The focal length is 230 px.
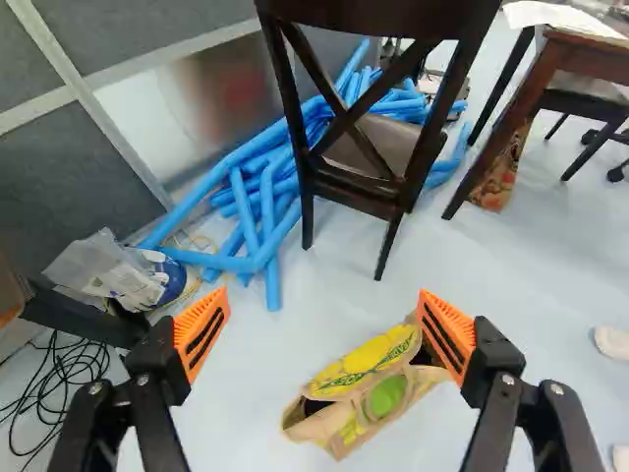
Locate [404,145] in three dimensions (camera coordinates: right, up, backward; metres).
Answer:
(0.252, 0.311, -0.728)

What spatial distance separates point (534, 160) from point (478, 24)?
64.94 inches

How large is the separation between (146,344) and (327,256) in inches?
38.41

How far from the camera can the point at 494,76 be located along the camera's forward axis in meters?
2.080

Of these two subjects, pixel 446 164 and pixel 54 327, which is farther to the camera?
pixel 446 164

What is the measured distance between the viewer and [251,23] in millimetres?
908

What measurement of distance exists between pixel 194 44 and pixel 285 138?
559 mm

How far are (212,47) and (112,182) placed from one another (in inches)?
24.07

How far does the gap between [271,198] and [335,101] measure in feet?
2.128

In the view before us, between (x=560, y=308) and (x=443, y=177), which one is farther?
(x=443, y=177)

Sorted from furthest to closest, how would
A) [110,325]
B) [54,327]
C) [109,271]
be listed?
[109,271] > [110,325] > [54,327]

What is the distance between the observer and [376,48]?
1.600 meters

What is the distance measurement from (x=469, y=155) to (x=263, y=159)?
4.181 feet

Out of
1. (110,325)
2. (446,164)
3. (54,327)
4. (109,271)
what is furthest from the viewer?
(446,164)

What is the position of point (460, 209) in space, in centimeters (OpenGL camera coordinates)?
(72.4, 18.7, -123.8)

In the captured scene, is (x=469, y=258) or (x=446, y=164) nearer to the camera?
(x=469, y=258)

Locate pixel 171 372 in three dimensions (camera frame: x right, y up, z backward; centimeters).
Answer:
(-7.3, -6.1, -11.3)

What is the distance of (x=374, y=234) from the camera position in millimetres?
1152

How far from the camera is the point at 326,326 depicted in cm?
90.8

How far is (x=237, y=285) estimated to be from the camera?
1.006m

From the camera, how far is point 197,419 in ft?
2.444

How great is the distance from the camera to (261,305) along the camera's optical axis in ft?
3.145

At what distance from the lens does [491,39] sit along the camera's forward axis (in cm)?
263.1
